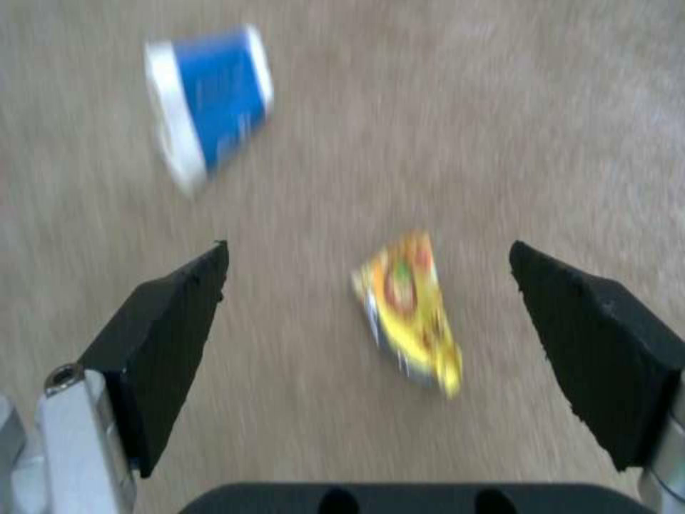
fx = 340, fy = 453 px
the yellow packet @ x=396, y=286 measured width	6.1 cm
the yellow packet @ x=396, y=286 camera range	29.9 cm
